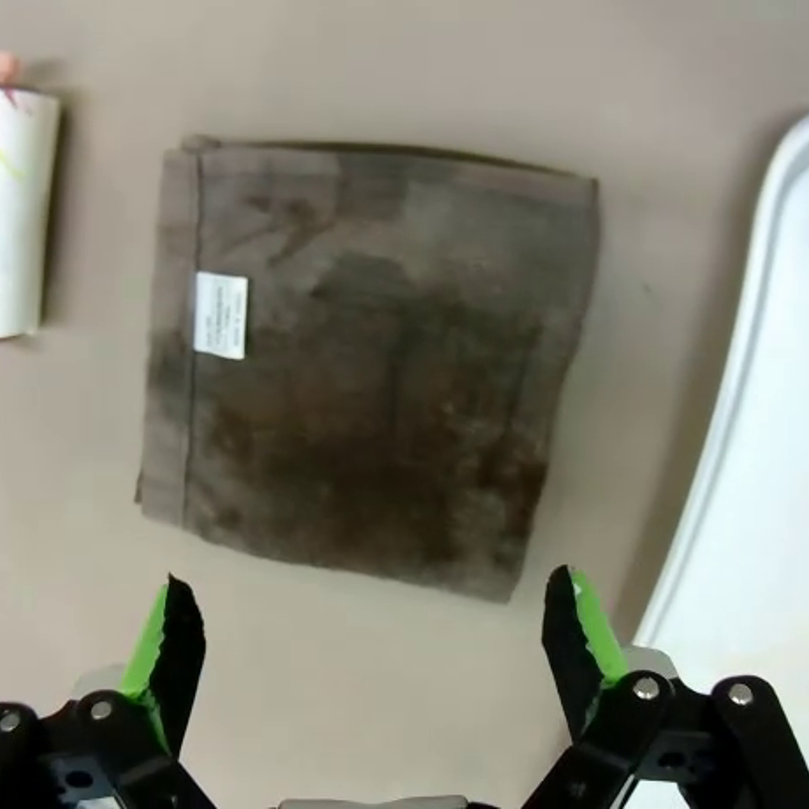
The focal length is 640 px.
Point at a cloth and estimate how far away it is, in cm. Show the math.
Location: (373, 412)
Edges: (152, 316), (562, 393)
Size in the image = sqrt((562 - 152)^2 + (393 - 316)^2) = 417 px
True size: about 16.0 cm
Distance = focal length * true size / size in the image = 640 * 16.0 / 417 = 24.6 cm
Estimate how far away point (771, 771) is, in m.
0.064
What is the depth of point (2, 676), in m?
0.363
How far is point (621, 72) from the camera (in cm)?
19.3
